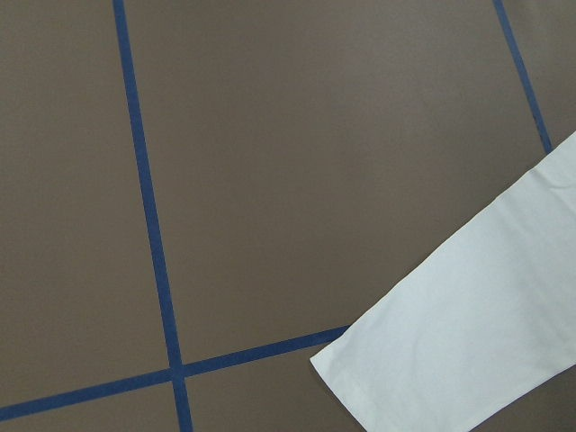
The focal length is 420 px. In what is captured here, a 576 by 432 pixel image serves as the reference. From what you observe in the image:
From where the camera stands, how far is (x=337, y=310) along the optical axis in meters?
0.37

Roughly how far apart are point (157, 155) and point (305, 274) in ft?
0.56

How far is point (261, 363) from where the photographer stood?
1.151 ft

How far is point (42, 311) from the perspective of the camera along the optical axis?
1.103 feet

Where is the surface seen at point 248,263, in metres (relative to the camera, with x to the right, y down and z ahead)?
(-0.035, 0.039, 0.366)

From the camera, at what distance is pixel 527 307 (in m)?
0.39

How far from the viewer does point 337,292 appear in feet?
1.22

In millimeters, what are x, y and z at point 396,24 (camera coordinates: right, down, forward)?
(113, -202, 437)

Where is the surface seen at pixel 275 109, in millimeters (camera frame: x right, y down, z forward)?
(-12, -104, 399)

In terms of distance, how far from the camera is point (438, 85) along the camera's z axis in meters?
0.43

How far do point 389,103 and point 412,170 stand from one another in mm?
72

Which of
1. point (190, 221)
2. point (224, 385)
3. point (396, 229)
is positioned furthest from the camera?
point (396, 229)

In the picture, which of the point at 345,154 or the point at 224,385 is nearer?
the point at 224,385

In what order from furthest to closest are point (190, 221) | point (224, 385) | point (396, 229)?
point (396, 229) > point (190, 221) > point (224, 385)

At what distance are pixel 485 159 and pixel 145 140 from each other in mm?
329

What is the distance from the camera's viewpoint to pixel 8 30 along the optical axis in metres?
0.38

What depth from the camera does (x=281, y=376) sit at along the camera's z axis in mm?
351

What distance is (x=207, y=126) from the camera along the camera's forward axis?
0.39m

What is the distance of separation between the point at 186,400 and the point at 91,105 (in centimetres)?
26.8

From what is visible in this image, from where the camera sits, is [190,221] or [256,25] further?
[256,25]

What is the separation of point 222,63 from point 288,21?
82mm

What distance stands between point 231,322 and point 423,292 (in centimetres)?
17.4

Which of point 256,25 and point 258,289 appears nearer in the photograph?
point 258,289
